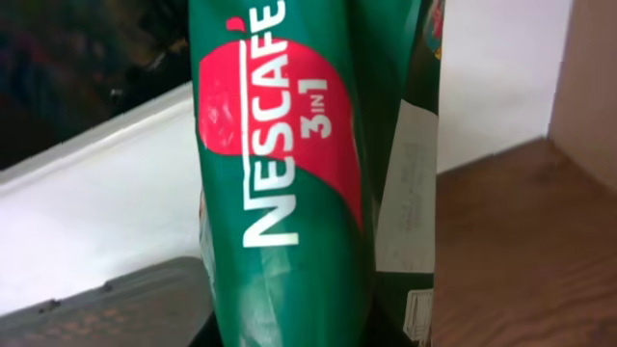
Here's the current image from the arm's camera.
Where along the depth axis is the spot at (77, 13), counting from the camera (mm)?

1546 millimetres

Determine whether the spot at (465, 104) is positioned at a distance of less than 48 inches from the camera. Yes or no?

Yes

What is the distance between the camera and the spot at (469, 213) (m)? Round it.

0.59 metres

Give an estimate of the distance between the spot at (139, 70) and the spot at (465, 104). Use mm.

1567 millimetres

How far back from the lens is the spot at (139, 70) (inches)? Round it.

62 inches

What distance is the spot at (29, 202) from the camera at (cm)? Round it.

60 centimetres

